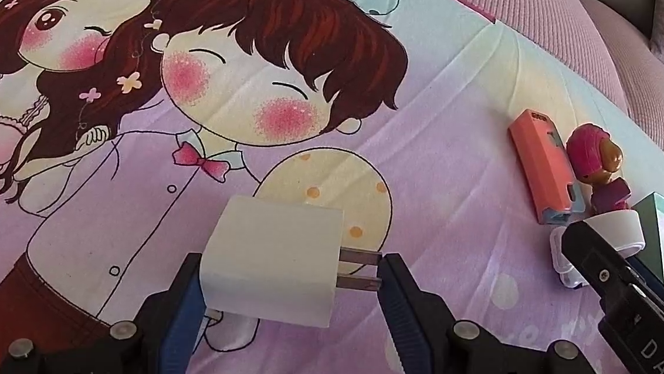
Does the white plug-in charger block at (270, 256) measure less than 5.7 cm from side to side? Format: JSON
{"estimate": true}
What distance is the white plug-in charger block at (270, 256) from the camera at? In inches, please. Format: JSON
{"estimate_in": 4.3}
